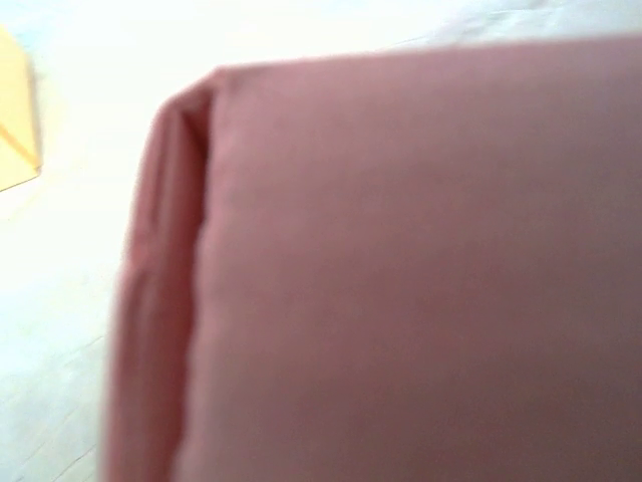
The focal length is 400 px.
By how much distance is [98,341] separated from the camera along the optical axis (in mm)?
134

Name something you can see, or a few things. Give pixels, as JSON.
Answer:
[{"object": "yellow box", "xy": [15, 121]}, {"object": "pink paper box", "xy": [401, 281]}]

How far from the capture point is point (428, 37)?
0.195 metres

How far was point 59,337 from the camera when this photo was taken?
0.137 meters

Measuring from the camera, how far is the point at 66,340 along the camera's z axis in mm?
136

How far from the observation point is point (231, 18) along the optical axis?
0.759 feet

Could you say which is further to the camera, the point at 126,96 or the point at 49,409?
the point at 126,96

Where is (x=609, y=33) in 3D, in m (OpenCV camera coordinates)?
(0.134, -0.095, 0.177)

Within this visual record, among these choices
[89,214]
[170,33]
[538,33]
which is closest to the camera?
[89,214]

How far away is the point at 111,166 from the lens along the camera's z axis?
0.179 m

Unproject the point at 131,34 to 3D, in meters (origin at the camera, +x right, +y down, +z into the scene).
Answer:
(-0.112, -0.127, 0.238)

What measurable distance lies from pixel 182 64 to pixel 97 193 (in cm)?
8.9

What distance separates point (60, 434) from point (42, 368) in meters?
0.025

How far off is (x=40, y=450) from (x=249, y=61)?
18.5 centimetres

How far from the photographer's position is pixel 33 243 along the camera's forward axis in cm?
16.2

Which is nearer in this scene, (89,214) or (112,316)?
(112,316)

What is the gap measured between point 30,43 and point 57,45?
23 millimetres

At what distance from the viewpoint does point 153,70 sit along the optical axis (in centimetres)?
21.4
